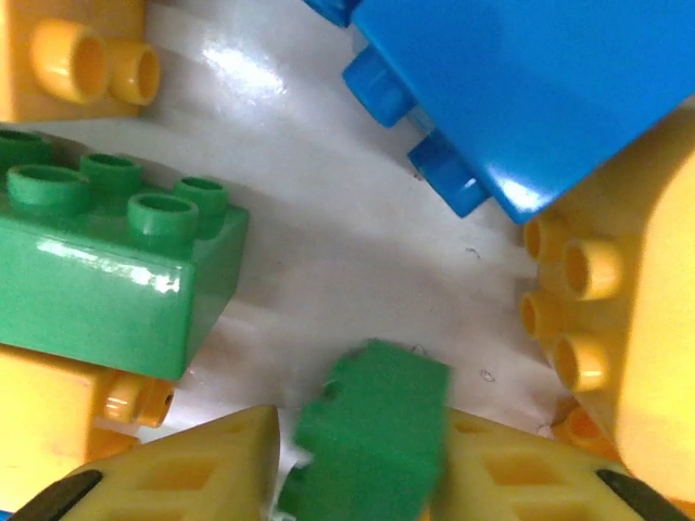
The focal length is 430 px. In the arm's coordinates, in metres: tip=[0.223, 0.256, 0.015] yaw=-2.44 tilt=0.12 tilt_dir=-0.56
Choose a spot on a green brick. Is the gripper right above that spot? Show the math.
Green brick: at (373, 433)
Where the gripper would land: (350, 426)
Error right in the image ≈ 0.004 m
Error up in the image ≈ 0.017 m
Image right, in the arm's axes = (cos(yaw), sin(yaw)) = (cos(-2.44), sin(-2.44)) = (-0.764, -0.645)
Image up, in the arm's axes = (-sin(yaw), cos(yaw)) = (0.645, -0.764)
Move = error right × image right + error up × image up = 0.004 × (-0.764, -0.645) + 0.017 × (0.645, -0.764) = (0.008, -0.016) m
Target = tip + move = (0.223, 0.256) + (0.008, -0.016) = (0.231, 0.240) m
Length of the move = √(0.008² + (-0.016)²) = 0.018 m
Lined up (within 0.02 m)? 0.018 < 0.02, so yes
